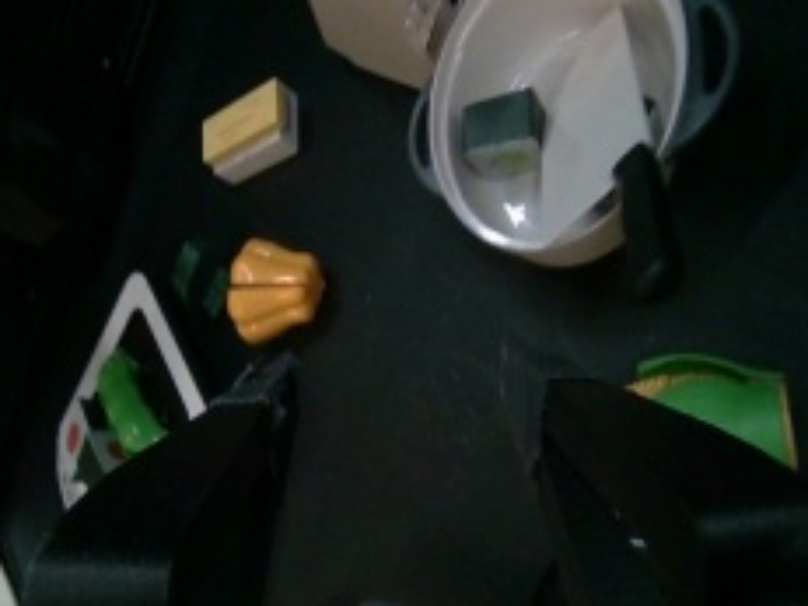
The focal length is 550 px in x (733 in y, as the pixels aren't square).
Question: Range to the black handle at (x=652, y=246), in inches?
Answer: 6.7 inches.

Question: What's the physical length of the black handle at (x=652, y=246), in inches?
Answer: 1.9 inches.

